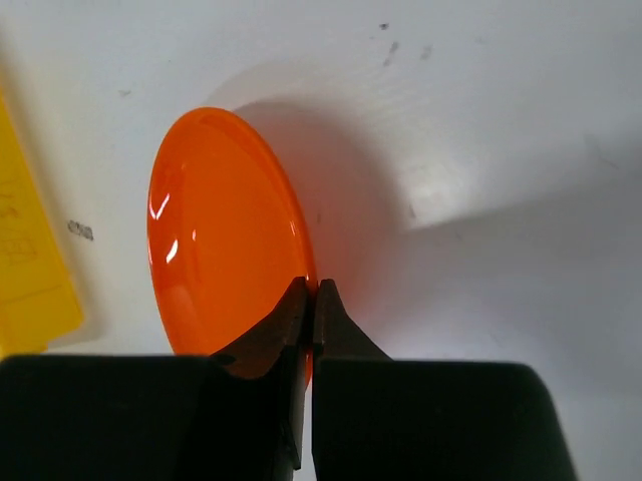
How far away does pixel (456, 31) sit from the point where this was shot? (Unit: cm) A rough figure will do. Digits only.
15

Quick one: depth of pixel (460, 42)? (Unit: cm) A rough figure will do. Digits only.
16

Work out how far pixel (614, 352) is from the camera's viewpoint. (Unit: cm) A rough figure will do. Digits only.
15

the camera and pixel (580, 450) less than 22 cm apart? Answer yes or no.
yes

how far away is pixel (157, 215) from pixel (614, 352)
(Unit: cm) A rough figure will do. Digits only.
23

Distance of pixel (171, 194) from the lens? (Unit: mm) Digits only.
220

